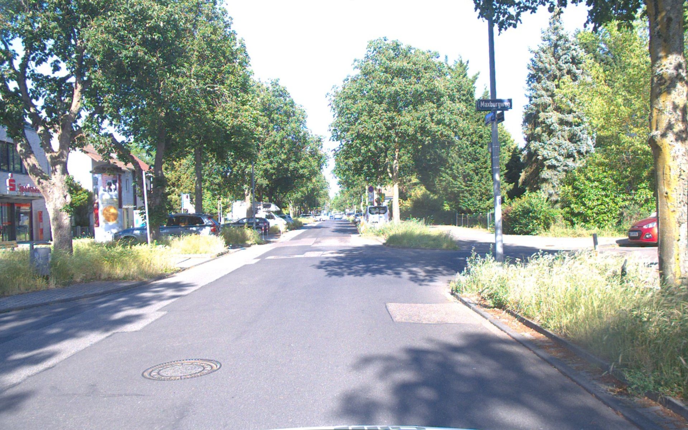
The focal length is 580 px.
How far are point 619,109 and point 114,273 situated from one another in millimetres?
19356

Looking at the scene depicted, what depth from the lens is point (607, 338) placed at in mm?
5789

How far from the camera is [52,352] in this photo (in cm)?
704

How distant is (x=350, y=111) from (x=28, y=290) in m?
23.2

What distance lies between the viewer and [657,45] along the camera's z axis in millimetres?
6541

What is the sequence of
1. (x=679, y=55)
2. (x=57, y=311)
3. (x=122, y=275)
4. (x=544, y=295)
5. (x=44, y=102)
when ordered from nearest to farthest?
(x=679, y=55) < (x=544, y=295) < (x=57, y=311) < (x=122, y=275) < (x=44, y=102)

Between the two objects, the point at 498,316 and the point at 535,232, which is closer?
the point at 498,316

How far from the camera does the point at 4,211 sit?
118 feet

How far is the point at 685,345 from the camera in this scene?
15.5ft

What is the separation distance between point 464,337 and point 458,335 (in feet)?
0.52

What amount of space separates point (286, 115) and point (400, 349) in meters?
47.9

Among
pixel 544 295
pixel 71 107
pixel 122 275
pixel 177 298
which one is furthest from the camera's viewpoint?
pixel 71 107

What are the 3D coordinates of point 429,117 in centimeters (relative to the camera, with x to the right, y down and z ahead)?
(477, -535, 3454)

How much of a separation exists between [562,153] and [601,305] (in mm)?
40190

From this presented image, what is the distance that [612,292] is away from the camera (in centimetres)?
663

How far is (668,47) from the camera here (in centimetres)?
643

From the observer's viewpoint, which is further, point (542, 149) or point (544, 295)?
point (542, 149)

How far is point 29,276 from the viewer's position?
42.4 ft

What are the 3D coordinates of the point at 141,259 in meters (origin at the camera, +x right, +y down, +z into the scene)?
(-5.57, 1.22, 15.44)

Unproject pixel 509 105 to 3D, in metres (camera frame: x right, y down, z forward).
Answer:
(3.21, -2.03, 11.60)

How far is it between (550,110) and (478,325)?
129 ft

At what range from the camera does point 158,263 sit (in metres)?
16.0

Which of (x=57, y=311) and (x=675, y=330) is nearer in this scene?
(x=675, y=330)
